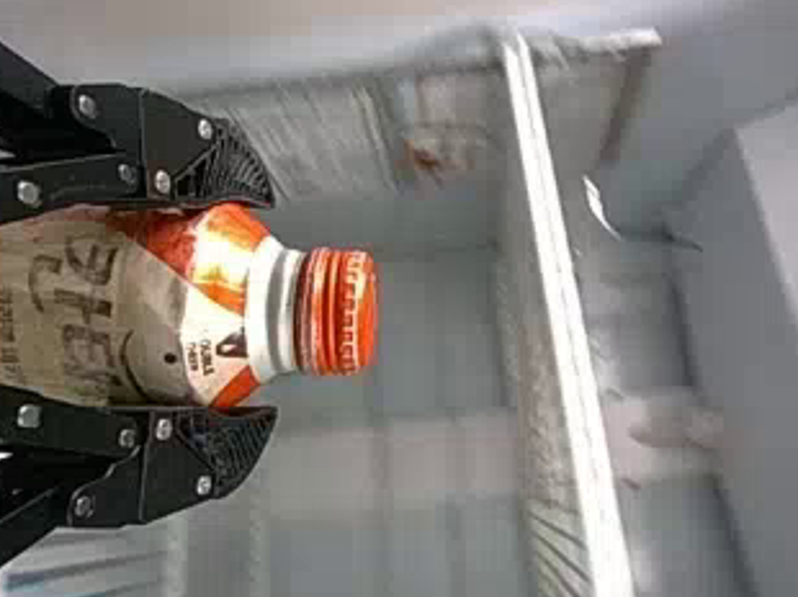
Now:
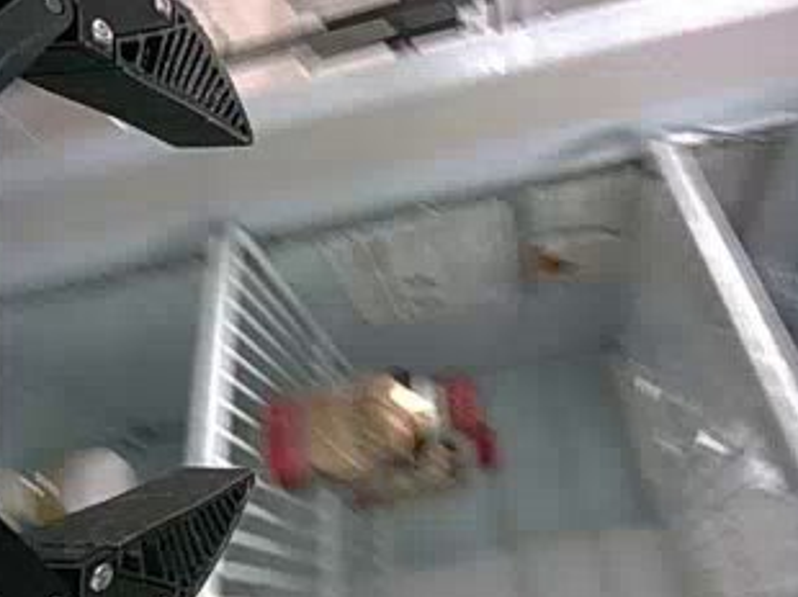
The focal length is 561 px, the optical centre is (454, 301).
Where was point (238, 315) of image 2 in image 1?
hidden
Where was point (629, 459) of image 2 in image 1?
[496, 352]
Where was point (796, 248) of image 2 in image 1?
[667, 170]
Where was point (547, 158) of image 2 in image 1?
[406, 50]
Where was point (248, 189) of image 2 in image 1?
[86, 46]
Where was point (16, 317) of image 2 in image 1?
out of view
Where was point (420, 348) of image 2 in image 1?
[304, 231]
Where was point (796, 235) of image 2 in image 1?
[666, 158]
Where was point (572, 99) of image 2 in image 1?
out of view
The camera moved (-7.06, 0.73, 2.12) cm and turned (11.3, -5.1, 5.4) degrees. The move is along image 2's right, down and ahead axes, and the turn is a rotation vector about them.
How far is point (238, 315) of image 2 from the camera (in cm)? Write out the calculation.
Same point in image 1: hidden, so can't triangulate
Estimated depth ≈ 35.9 cm
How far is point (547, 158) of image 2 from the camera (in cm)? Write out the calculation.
Same point in image 1: (406, 50)
Lens distortion: small
Without the rotation = (406, 50) rotated by (-11.3, 5.1, -5.4) degrees = (441, 177)
Parallax in x = 441 − 547 = -106 px
Pixels from centre = 441 − 454 = -13 px
Depth = (focal length × move right − pixels from centre × move ahead) / parallax = (561 × (-7.06) − (-13) × 2.12) / (-106) = (-3960.66 − (-27.56)) / (-106) = -3933.1 / (-106) = 37.1 cm
